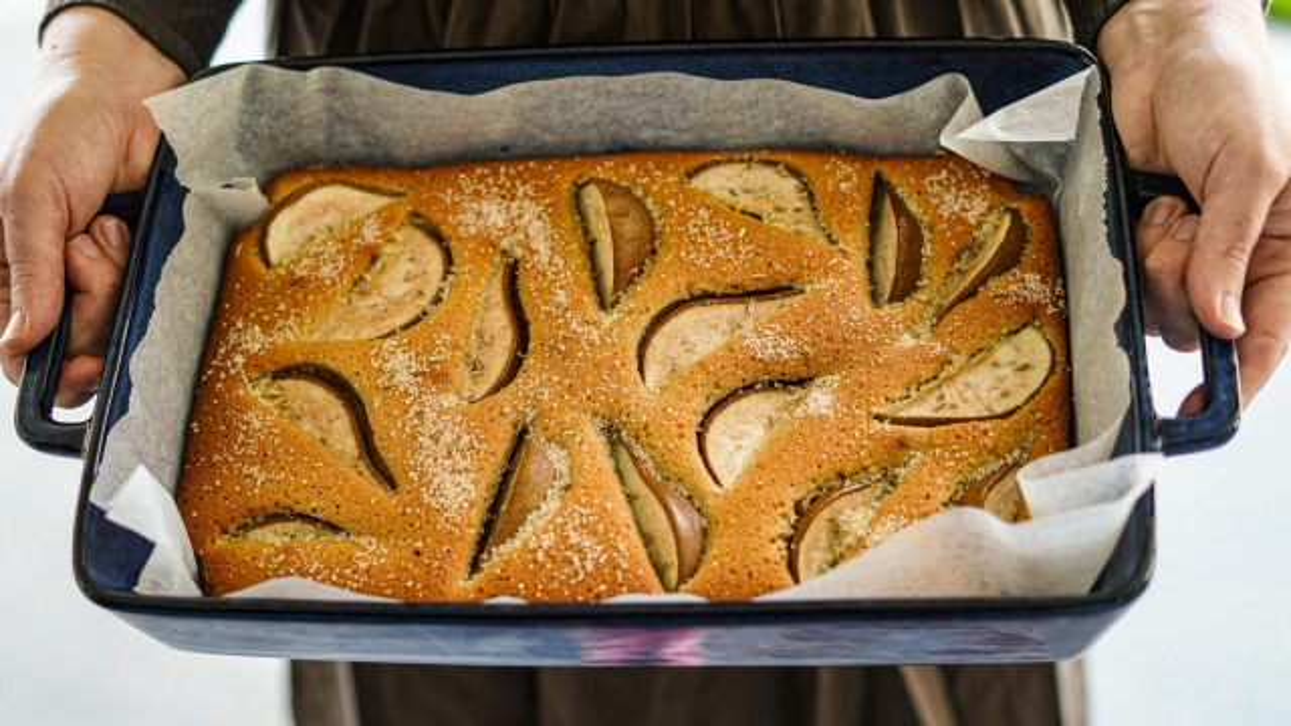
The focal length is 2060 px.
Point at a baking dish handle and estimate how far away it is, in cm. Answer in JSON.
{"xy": [1211, 349], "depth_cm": 61.5}
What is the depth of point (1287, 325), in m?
0.64
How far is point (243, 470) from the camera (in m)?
0.67
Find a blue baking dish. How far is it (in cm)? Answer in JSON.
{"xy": [632, 626], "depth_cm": 57.6}
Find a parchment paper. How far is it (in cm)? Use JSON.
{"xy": [664, 115], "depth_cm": 72.0}
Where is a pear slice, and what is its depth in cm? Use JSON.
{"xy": [981, 384], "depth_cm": 66.4}
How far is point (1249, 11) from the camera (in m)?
0.69
